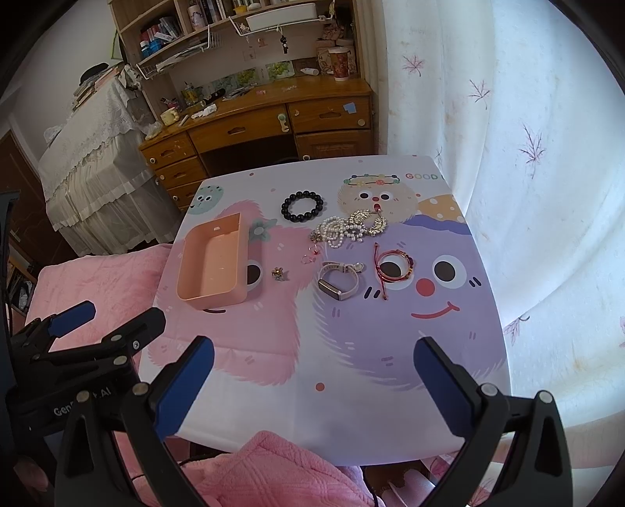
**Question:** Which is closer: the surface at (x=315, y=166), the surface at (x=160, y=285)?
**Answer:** The surface at (x=160, y=285).

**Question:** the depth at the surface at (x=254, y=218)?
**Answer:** Roughly 511 millimetres.

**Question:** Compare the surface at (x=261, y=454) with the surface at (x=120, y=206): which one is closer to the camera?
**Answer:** The surface at (x=261, y=454).

